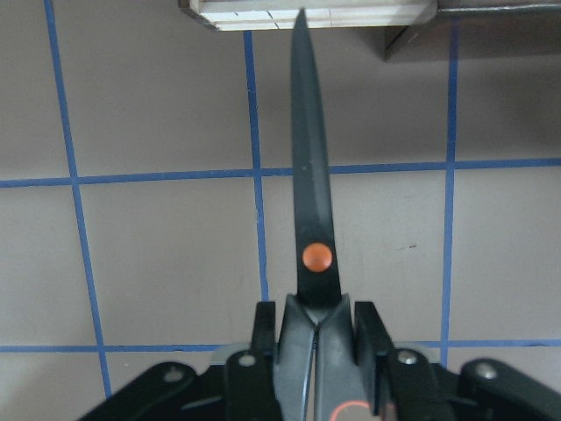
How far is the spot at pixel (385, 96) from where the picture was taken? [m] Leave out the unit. 0.485
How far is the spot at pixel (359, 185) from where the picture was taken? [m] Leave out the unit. 0.505
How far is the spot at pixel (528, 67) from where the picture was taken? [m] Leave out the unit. 0.470
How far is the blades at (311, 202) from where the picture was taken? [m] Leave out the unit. 0.145
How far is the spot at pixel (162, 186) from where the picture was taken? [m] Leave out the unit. 0.517
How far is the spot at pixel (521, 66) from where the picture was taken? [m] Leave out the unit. 0.471
